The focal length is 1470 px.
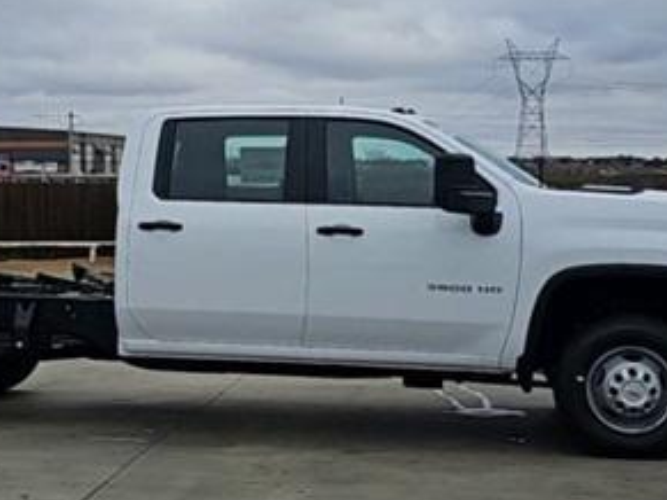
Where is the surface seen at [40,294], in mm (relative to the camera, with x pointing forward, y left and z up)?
(9580, 1931, -293)

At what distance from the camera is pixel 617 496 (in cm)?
779

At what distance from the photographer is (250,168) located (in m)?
9.08

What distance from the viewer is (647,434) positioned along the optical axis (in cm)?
878

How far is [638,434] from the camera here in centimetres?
879

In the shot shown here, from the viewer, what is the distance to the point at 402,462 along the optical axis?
8689 mm

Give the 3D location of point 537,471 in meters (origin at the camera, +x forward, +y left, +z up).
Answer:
(8.47, -1.16, -1.26)

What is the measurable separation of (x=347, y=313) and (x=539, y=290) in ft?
3.72

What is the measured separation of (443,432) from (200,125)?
2.62 m

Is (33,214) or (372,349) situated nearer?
(372,349)

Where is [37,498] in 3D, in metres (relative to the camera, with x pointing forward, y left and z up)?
(7.44, 1.52, -1.28)

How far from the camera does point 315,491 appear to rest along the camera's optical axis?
7.73 m

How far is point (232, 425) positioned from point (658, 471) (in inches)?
116

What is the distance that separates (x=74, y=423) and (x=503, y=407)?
126 inches

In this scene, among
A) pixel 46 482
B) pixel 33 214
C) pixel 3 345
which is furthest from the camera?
pixel 33 214

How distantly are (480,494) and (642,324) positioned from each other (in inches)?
67.1

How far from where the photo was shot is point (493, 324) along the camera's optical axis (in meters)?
8.75

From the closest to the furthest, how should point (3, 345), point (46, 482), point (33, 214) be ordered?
1. point (46, 482)
2. point (3, 345)
3. point (33, 214)

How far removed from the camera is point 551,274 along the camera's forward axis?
28.6 ft

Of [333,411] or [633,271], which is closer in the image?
[633,271]

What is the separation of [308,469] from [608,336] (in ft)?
6.40

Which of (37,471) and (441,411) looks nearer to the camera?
(37,471)

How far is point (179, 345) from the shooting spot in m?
9.04
